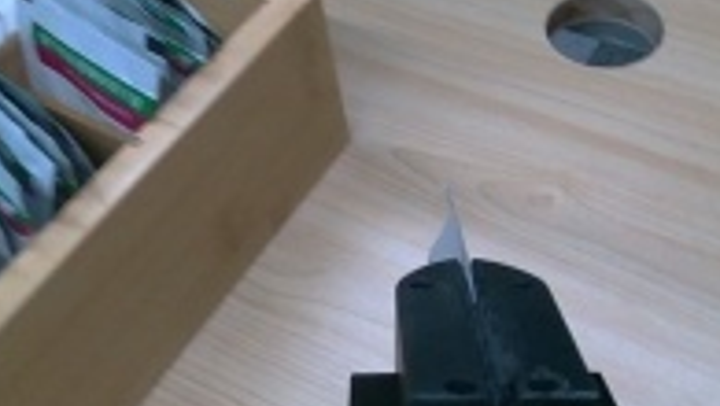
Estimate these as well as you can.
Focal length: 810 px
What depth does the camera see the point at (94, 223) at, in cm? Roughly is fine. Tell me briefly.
Measured from the camera, the point at (94, 223) is 22 centimeters away.

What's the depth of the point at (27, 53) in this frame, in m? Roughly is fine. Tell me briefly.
The range from the camera to the point at (27, 53) is 0.27 meters.

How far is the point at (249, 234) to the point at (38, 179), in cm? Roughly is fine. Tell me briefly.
The estimated distance from the point at (38, 179) to the point at (249, 234) is 8 centimeters.

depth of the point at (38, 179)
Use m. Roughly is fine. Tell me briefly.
The camera sees the point at (38, 179) at a depth of 0.22 meters.

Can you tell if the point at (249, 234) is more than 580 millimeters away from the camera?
no

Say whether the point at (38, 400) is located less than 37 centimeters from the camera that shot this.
yes

